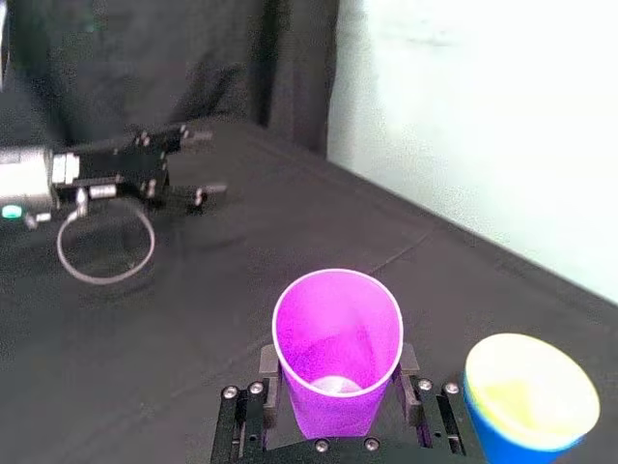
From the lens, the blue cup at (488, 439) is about 8 in away.
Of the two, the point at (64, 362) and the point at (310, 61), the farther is the point at (310, 61).
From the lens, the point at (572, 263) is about 26 in away.
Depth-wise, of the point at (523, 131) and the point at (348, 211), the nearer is the point at (348, 211).
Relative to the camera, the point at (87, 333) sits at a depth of 14 in.
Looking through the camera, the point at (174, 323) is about 14 in away.
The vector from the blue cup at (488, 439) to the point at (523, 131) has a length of 23 in.
